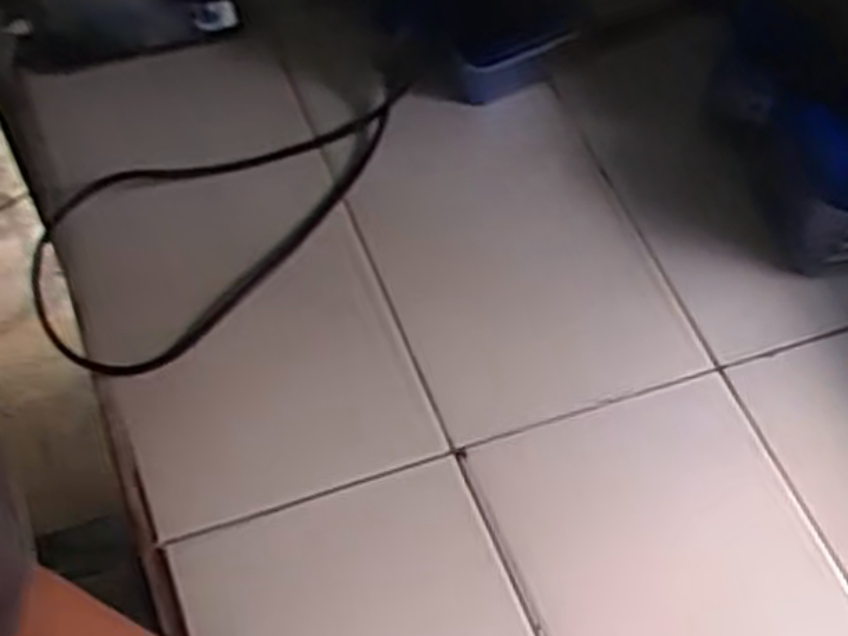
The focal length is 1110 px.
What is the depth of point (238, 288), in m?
0.81
